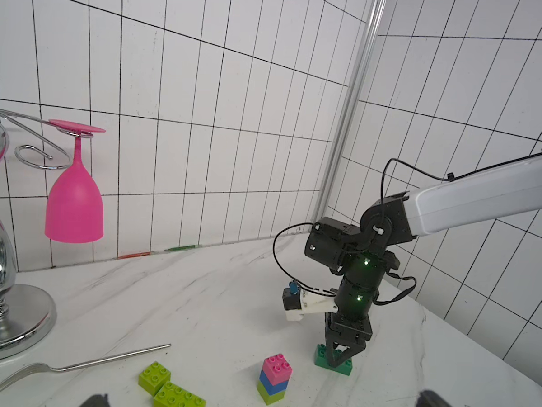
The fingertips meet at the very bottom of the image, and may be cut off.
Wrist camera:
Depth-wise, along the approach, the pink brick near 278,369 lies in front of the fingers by 24.7cm.
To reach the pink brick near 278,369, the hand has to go right.
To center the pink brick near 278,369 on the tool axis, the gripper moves 3.3cm right and 27.6cm down.
